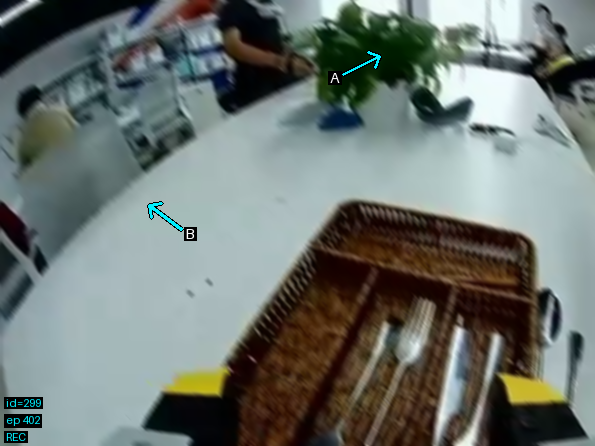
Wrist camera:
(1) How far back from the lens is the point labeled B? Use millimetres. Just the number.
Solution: 642
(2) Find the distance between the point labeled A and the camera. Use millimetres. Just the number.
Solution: 540
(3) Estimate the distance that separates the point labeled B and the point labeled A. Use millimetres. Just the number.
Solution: 619
